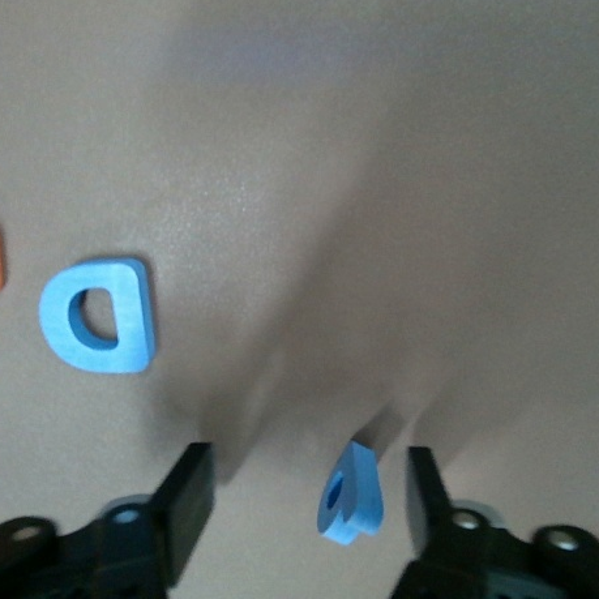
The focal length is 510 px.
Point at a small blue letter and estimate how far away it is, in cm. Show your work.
Position in the image: (350, 495)
Endpoints: (337, 541), (375, 454)
Size in the image = sqrt((375 - 337)**2 + (541 - 454)**2) = 95 px
True size ~ 2.6 cm
Distance from the camera = focal length * true size / size in the image = 510 * 2.6 / 95 = 14.0 cm
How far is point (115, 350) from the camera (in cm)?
14.1
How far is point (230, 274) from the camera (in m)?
0.143
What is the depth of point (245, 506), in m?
0.163
